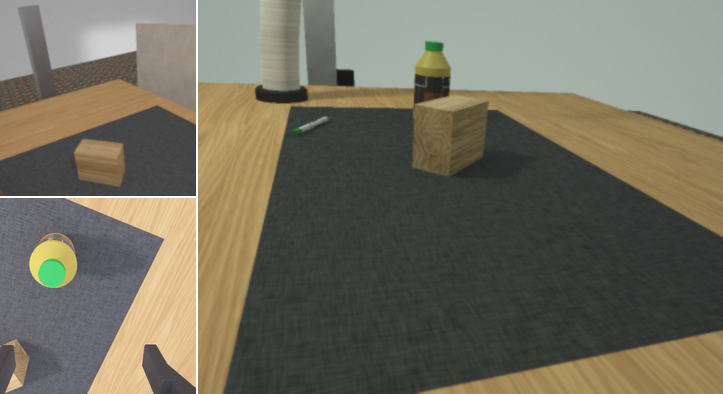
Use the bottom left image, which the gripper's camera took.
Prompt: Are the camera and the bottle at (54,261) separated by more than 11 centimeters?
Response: yes

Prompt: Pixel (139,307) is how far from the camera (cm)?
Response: 41.6

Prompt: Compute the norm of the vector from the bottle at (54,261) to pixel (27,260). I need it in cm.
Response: 13.8

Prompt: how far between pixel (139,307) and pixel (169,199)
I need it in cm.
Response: 18.6

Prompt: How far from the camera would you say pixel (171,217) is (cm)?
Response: 36.2

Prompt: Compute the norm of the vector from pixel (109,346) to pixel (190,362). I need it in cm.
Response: 18.4

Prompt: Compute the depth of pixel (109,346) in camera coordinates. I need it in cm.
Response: 44.2

